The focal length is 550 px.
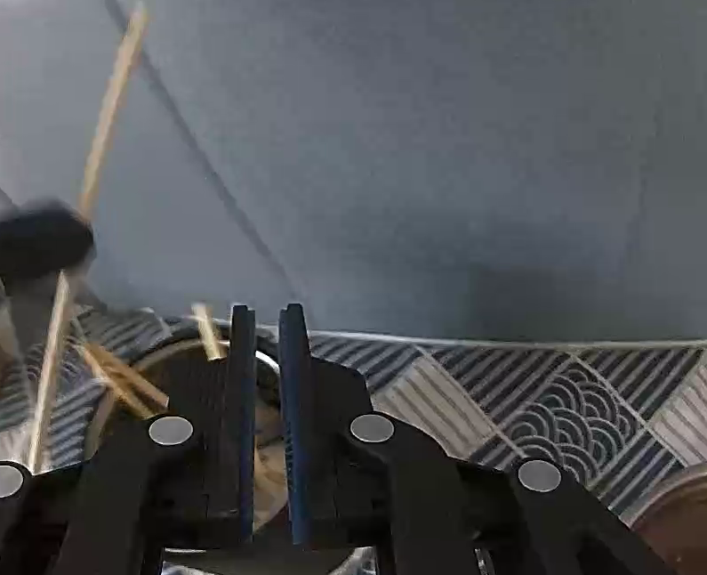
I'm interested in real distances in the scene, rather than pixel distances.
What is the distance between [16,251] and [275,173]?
0.474 feet

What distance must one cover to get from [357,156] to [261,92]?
5.1cm

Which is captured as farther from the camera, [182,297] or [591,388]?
[182,297]

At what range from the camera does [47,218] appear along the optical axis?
0.14 metres

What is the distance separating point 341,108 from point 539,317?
0.616ft

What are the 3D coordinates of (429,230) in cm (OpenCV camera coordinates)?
(3.8, -2.7, 26.8)

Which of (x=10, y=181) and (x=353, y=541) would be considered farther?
(x=10, y=181)

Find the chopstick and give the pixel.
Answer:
[114, 103]

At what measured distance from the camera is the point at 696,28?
5.82 inches

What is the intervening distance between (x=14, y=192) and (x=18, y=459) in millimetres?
228

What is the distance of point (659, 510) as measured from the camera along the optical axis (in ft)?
0.86

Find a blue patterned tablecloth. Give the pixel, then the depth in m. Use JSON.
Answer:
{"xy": [567, 415], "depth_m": 0.334}

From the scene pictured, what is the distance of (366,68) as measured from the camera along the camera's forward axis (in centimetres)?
19.3

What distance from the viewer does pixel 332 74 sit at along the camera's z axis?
199 mm

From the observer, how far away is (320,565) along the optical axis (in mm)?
282

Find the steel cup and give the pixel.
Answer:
(158,370)

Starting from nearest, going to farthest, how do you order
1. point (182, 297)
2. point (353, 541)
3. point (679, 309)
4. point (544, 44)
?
point (353, 541) → point (544, 44) → point (679, 309) → point (182, 297)

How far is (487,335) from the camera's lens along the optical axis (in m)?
0.36

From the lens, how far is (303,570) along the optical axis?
27.3 cm

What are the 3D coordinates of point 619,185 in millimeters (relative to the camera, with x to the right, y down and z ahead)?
(117, -38, 216)
